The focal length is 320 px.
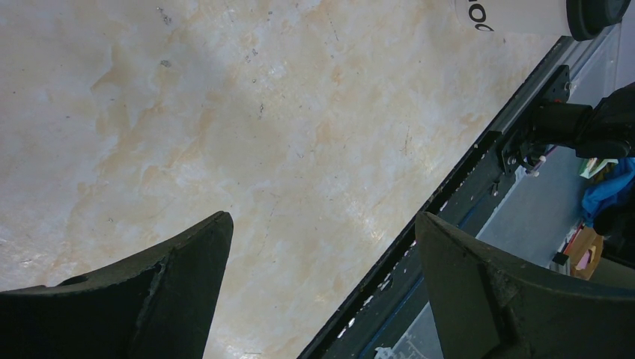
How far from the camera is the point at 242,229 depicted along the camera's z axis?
259 mm

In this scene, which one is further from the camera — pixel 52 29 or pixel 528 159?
pixel 528 159

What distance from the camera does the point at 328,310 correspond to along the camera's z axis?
35.3 cm

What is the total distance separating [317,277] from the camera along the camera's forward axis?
0.327 meters

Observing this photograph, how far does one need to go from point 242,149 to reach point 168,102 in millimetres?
60

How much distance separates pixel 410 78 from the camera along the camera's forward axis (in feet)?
1.048

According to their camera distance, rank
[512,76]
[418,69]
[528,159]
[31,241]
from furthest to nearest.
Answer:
[528,159]
[512,76]
[418,69]
[31,241]

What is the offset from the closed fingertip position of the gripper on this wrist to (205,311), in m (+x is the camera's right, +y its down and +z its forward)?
(-0.043, 0.029, -0.032)

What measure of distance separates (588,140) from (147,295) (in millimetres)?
525

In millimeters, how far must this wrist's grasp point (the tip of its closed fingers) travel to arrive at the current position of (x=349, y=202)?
174

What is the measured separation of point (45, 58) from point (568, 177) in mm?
844

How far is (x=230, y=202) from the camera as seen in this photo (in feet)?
0.803

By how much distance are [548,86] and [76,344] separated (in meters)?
0.606

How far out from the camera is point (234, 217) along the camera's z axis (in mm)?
250

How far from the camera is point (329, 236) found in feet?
1.048

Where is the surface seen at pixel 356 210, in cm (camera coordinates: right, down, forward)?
(3.5, 3.2, 33.2)

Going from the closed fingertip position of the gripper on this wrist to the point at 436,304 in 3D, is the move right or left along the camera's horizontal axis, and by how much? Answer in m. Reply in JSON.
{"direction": "right", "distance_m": 0.043}

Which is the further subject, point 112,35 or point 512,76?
point 512,76

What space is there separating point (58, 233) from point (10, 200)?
2.9cm

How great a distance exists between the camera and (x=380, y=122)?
0.313 m

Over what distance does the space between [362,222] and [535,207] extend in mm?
464

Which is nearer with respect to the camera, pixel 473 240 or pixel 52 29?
pixel 473 240

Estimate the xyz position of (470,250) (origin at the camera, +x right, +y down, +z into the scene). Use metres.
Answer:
(0.044, 0.021, 0.096)

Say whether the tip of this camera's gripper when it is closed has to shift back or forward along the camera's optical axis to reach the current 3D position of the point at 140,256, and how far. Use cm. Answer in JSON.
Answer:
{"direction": "back", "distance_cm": 5.6}

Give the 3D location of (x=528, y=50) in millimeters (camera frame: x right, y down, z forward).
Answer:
(282, -178, 440)

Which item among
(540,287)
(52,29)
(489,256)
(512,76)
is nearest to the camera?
(540,287)

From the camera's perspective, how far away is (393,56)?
29.7 cm
